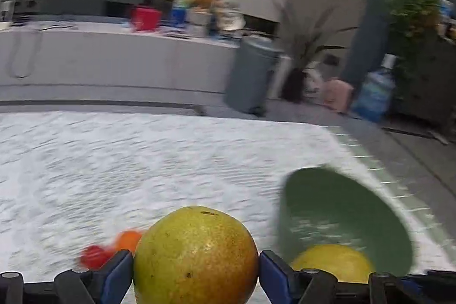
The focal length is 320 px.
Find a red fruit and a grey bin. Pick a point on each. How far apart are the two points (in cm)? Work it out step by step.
Red fruit: at (94, 254), depth ~ 30.9 cm
Grey bin: at (257, 56), depth ~ 162.9 cm
Offset in the image plane ~ 85.7 cm
Depth offset = 162.9 - 30.9 = 132.0 cm
Total distance = sqrt(offset in the image plane**2 + depth offset**2) = sqrt(85.7**2 + 132.0**2) = 157.4 cm
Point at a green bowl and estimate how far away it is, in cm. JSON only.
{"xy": [324, 208], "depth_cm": 45.3}
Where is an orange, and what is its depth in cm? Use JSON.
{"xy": [128, 239], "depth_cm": 31.5}
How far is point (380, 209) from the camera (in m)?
0.41
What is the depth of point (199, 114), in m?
1.66
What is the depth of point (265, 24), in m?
2.03
